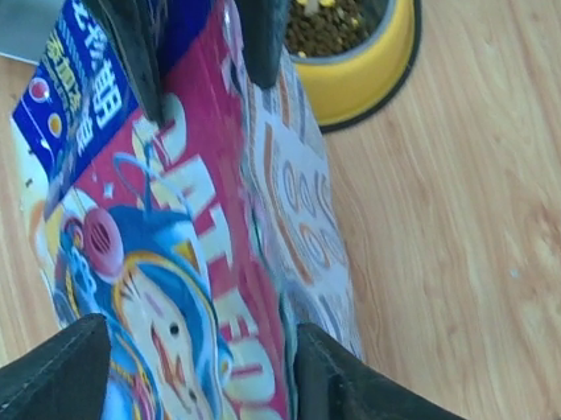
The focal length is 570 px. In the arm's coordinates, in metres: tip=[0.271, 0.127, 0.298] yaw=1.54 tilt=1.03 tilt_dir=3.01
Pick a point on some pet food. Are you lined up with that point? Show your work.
Pet food: pixel (335, 4)
Spot straight below the gripper: (181, 335)
Offset right in the picture ≈ 0.141 m
Offset up in the picture ≈ 0.268 m
Picture right, in the arm's axes = (cos(yaw), sin(yaw)) = (cos(1.54), sin(1.54)) = (0.031, 1.000)
Picture up, in the arm's axes = (-sin(yaw), cos(yaw)) = (-1.000, 0.031)
Move = offset right × picture right + offset up × picture up = 0.141 × (0.031, 1.000) + 0.268 × (-1.000, 0.031) = (-0.264, 0.149) m
Target = tip + move = (0.271, 0.127) + (-0.264, 0.149) = (0.007, 0.276) m
Length of the move = √((-0.264)² + 0.149²) = 0.303 m
Lined up (within 0.02 m)? 0.303 ≥ 0.02, so no
